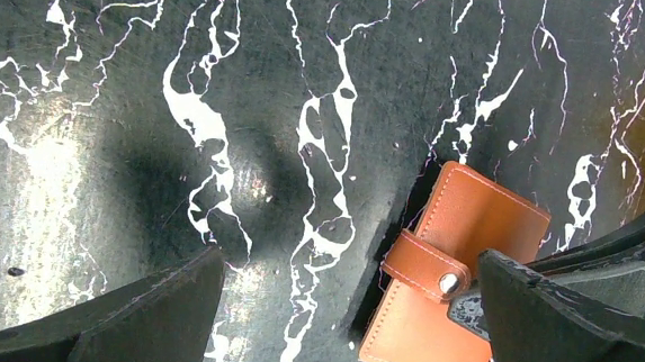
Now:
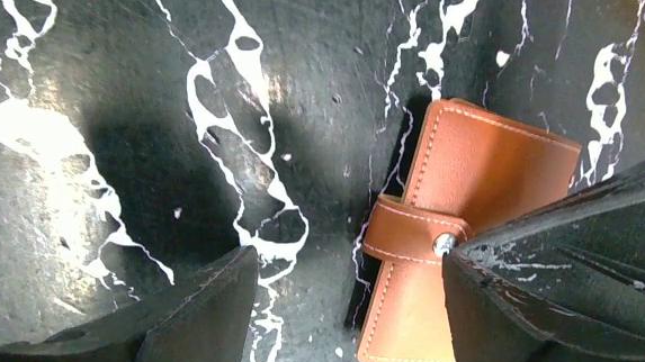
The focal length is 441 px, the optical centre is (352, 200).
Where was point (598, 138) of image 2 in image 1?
[573, 222]
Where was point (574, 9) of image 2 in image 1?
[566, 124]
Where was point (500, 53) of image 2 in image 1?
[511, 141]
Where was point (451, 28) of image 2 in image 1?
[481, 116]
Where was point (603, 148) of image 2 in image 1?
[576, 231]
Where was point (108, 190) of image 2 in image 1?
[229, 170]
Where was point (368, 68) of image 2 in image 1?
[421, 129]
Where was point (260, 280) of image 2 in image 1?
[309, 268]
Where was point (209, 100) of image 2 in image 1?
[313, 125]
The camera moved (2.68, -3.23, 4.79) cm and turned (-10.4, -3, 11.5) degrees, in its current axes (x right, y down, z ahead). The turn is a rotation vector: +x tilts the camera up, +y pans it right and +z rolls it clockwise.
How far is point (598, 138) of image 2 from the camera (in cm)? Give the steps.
Match in image 1: (573, 222)
Lens distortion: small
Without the rotation = (573, 222) rotated by (10.4, 3, -11.5) degrees = (598, 92)
Disparity in y = 92 - 138 = -46 px
Pixels from centre = 92 - 200 = -108 px
Depth = (focal length * move down - pixels from centre * move ahead) / disparity = (441 * (-3.23) - (-108) * 4.79) / (-46) = (-1424.43 - (-517.32)) / (-46) = -907.11 / (-46) = 19.7 cm
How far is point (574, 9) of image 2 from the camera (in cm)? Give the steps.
Match in image 1: (566, 124)
Lens distortion: small
Without the rotation = (566, 124) rotated by (10.4, 3, -11.5) degrees = (579, -13)
Disparity in y = -13 - 9 = -22 px
Pixels from centre = -13 - 200 = -213 px
Depth = (focal length * move down - pixels from centre * move ahead) / disparity = (441 * (-3.23) - (-213) * 4.79) / (-22) = (-1424.43 - (-1020.27)) / (-22) = -404.16 / (-22) = 18.4 cm
